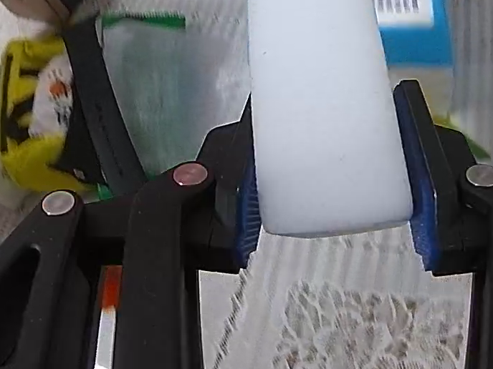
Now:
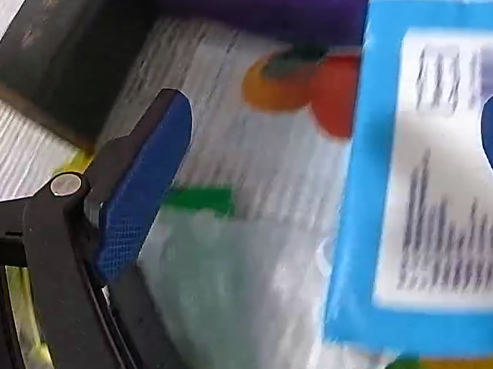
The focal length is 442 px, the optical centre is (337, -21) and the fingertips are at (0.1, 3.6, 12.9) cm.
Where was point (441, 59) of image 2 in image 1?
out of view
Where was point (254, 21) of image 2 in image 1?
out of view
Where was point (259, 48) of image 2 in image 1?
out of view
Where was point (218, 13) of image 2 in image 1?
out of view
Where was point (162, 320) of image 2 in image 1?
[118, 107]
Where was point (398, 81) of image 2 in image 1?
out of view
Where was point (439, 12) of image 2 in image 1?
out of view
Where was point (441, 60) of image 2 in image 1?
out of view
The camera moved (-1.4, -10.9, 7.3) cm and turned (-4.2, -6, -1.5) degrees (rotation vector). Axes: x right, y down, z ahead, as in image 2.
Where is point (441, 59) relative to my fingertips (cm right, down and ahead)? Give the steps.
Same point in image 1: out of view, so can't triangulate
Estimated depth ≈ 18.0 cm
Right of the camera ≈ 4.4 cm
Down from the camera ≈ 3.4 cm
From the fingertips = (right, down, depth) - fingertips = (4.4, 3.4, 18.0) - (0.1, 3.6, 12.9) = (4.3, -0.2, 5.1) cm
Between the fingers? no
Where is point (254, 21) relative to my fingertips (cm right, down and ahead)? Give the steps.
Same point in image 1: out of view, so can't triangulate
Estimated depth ≈ 26.4 cm
Right of the camera = (x - centre x) × depth / focal length = (254 - 337) × 26.4 / 442 = -5.0 cm
Down from the camera = (y - centre y) × depth / focal length = (21 - (-21)) × 26.4 / 442 = 2.5 cm
From the fingertips = (right, down, depth) - fingertips = (-5.0, 2.5, 26.4) - (0.1, 3.6, 12.9) = (-5.1, -1.1, 13.5) cm
Between the fingers? no
